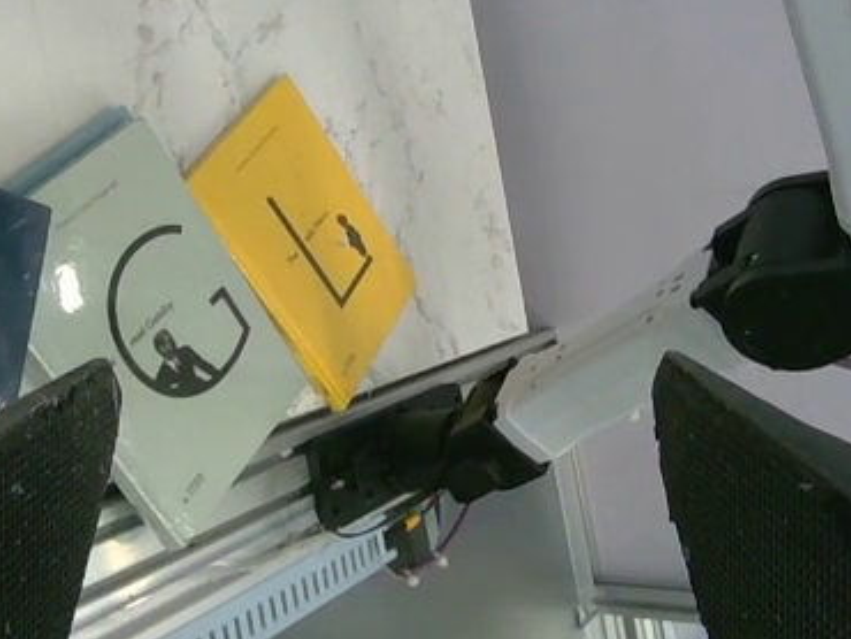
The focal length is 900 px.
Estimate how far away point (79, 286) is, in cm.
50.0
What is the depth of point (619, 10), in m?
0.896
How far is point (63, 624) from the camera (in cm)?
12.3
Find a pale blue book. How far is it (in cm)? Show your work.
Position in the image: (143, 293)
Endpoints: (37, 163), (231, 481)
Apparent size = √((231 - 37)² + (481 - 163)²) = 373 px
Actual size ≈ 22.5 cm
Distance from the camera = focal length × actual size / apparent size = 900 × 22.5 / 373 = 54.3 cm
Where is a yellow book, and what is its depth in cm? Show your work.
Position in the image: (277, 189)
Endpoints: (234, 124), (378, 348)
Apparent size = √((378 - 234)² + (348 - 124)²) = 266 px
Actual size ≈ 21.3 cm
Distance from the camera = focal length × actual size / apparent size = 900 × 21.3 / 266 = 72.1 cm
